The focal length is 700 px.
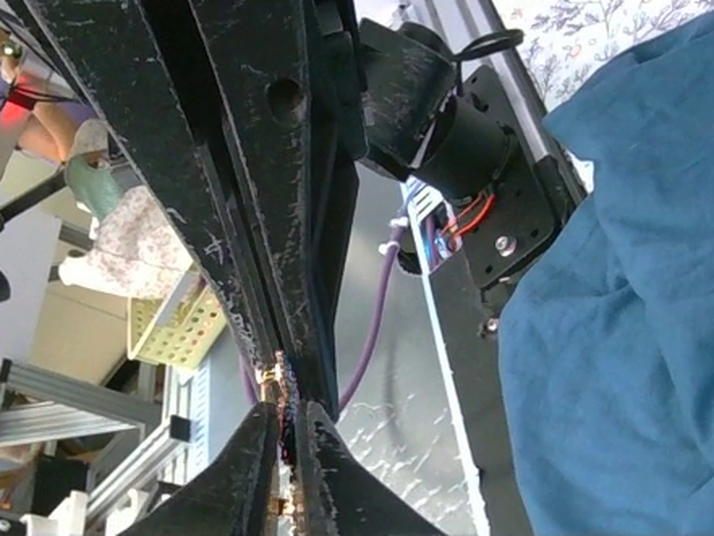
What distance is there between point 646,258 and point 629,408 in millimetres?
78

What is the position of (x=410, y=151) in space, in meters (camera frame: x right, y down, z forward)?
(0.032, -0.073, 0.456)

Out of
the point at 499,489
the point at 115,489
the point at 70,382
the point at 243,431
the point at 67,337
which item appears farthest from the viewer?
the point at 67,337

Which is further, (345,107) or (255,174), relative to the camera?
(345,107)

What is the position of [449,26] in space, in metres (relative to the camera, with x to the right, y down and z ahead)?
(0.083, -0.221, 0.673)

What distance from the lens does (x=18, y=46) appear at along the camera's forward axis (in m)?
0.724

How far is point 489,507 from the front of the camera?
412mm

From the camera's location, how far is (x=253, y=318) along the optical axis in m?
0.162

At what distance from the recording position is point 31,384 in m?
2.067

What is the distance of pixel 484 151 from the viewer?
504mm

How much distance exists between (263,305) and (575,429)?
0.272m

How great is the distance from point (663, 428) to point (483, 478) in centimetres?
11.5

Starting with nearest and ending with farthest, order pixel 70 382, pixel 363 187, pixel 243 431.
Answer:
pixel 243 431
pixel 363 187
pixel 70 382

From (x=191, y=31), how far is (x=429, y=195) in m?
0.456

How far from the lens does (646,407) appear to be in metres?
0.362

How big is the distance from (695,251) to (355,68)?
24.9cm

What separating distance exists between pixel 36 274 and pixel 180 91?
239.4 cm

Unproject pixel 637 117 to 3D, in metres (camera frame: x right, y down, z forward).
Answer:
(0.155, -0.083, 0.414)

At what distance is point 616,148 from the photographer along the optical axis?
0.412 metres

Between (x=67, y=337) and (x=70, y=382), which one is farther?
(x=67, y=337)

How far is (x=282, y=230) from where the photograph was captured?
6.19 inches

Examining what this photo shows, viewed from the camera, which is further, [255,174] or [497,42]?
[497,42]

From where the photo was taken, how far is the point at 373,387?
548 mm
